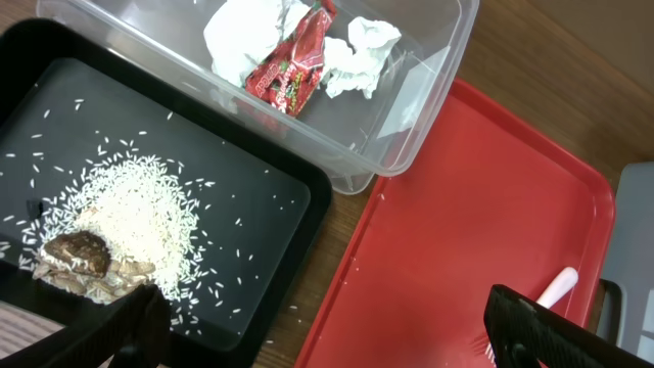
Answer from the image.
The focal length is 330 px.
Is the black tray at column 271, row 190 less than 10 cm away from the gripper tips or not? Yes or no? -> No
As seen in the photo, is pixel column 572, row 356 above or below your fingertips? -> Below
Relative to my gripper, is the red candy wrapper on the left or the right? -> left
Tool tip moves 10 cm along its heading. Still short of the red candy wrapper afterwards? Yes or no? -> Yes
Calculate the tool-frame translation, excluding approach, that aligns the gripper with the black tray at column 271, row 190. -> Left: 5.2 cm; down: 6.8 cm
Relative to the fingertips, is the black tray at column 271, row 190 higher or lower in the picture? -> Higher
